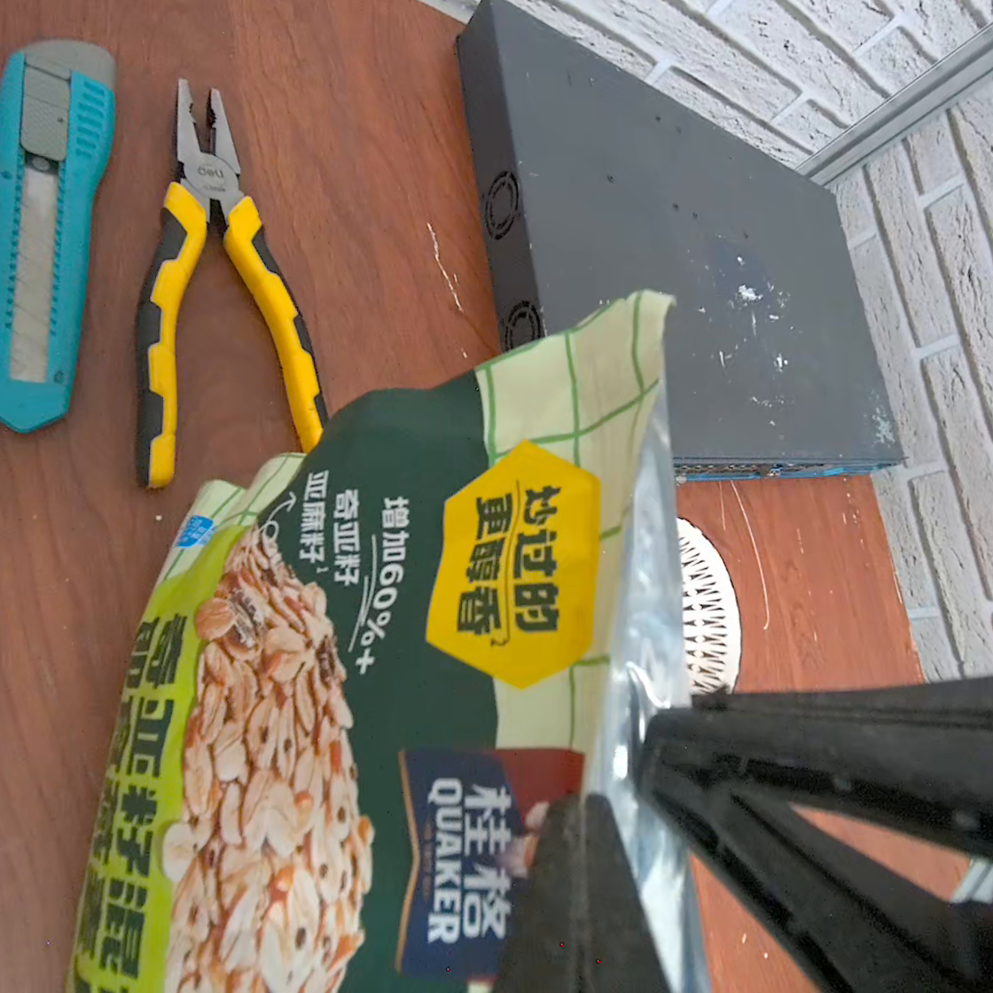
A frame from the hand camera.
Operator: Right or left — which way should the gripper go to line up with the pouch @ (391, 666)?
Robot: left
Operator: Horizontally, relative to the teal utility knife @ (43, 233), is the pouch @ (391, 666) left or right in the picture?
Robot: right
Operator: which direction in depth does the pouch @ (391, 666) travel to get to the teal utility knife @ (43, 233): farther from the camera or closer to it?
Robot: farther
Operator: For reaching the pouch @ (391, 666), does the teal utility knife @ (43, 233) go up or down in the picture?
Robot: down
